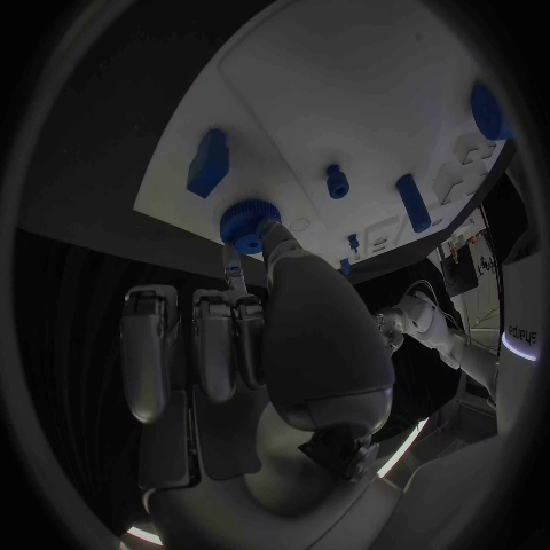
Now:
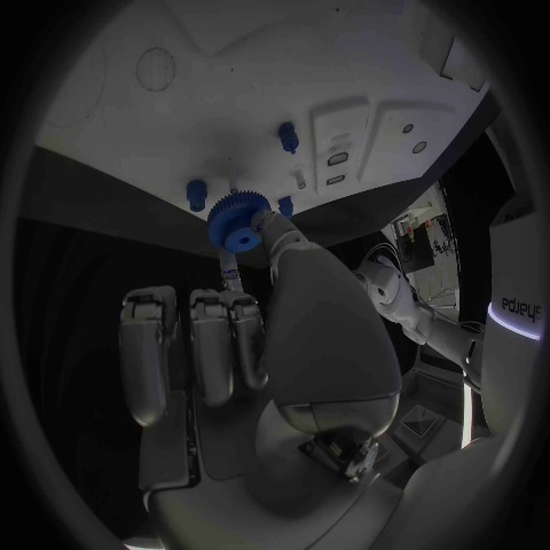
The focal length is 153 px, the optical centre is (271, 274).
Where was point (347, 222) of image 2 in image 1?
[389, 262]
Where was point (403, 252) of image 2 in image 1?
[448, 275]
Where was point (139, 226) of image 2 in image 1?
[246, 276]
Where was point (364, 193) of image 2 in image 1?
[400, 246]
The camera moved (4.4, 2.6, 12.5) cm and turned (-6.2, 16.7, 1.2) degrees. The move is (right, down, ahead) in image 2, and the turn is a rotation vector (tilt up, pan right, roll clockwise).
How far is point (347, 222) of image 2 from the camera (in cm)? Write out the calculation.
Same point in image 1: (389, 262)
Lens distortion: too large to triangulate
Estimated depth ≈ 38.9 cm
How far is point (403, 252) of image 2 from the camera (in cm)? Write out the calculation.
Same point in image 1: (448, 275)
Lens distortion: too large to triangulate
Estimated depth ≈ 123.6 cm
